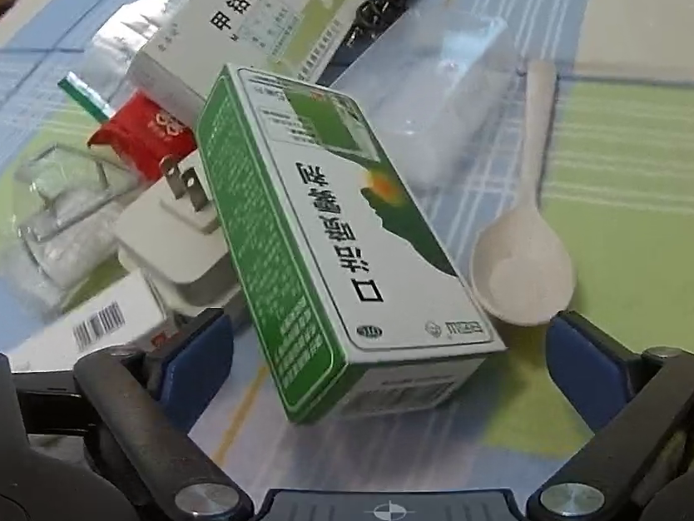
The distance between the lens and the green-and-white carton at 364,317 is 14.4 centimeters.
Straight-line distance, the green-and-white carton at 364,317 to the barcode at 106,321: 8.6 centimeters.
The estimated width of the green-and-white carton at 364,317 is 5.4 centimeters.
